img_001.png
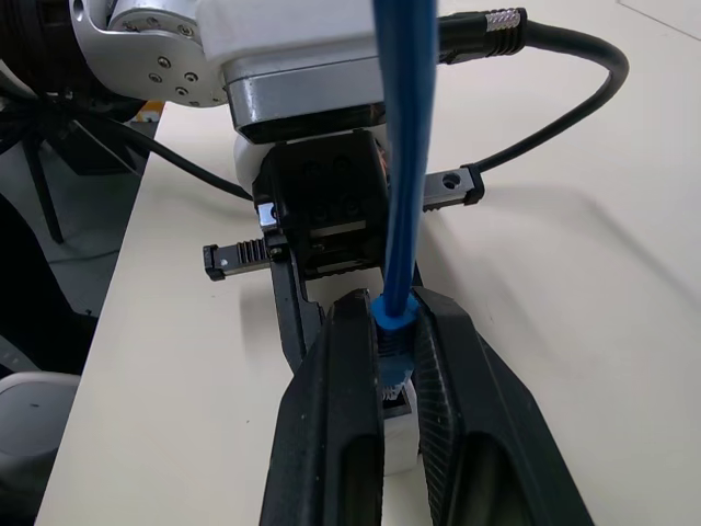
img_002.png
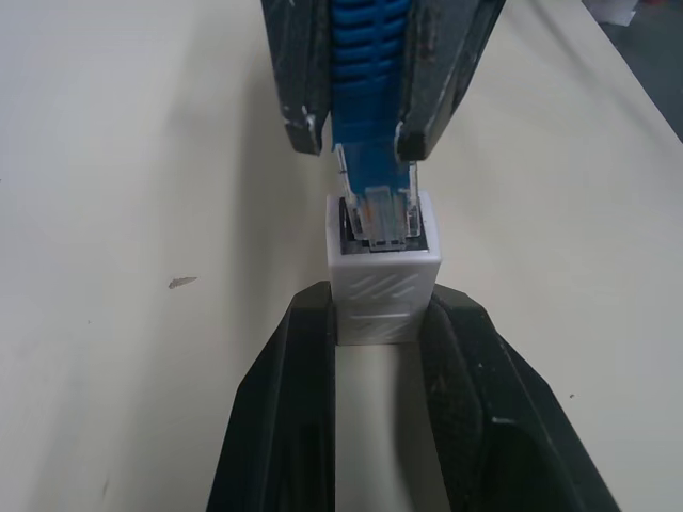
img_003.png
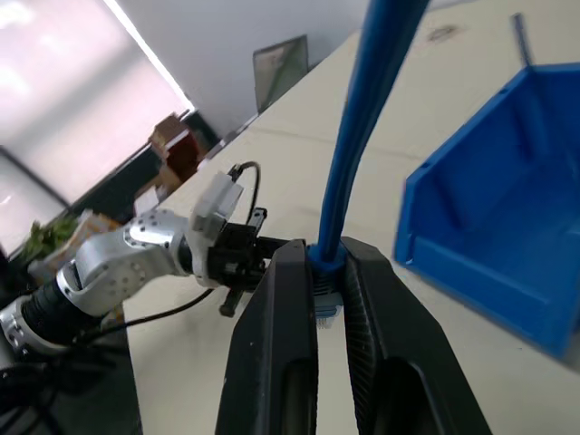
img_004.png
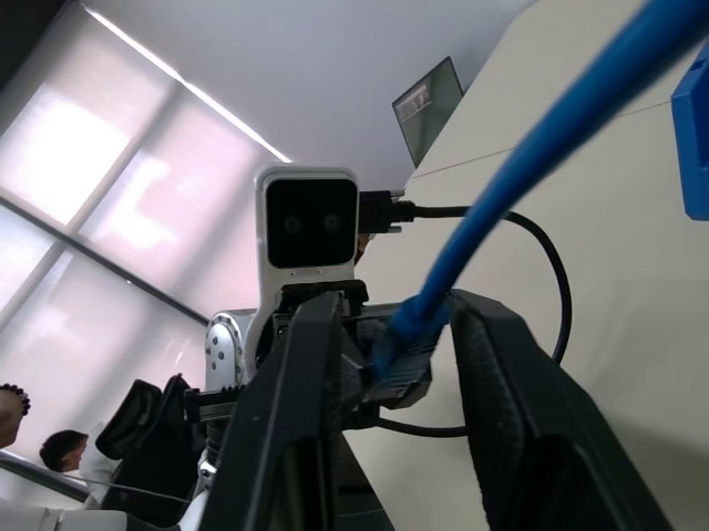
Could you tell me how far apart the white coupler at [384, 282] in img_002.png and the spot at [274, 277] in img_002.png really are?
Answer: About 38 millimetres
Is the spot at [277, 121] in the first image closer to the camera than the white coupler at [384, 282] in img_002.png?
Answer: No
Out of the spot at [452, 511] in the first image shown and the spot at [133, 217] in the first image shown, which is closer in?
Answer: The spot at [452, 511] in the first image shown
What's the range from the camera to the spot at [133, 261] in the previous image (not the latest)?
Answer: About 326 millimetres
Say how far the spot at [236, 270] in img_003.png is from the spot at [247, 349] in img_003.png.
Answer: About 249 millimetres
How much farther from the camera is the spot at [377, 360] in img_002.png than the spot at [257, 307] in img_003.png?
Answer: 26 millimetres
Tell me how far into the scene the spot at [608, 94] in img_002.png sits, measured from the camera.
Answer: About 174 millimetres
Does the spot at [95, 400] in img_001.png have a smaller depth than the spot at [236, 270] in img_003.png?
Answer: Yes
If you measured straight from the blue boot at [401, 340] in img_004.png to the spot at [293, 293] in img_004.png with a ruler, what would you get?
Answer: About 102 millimetres
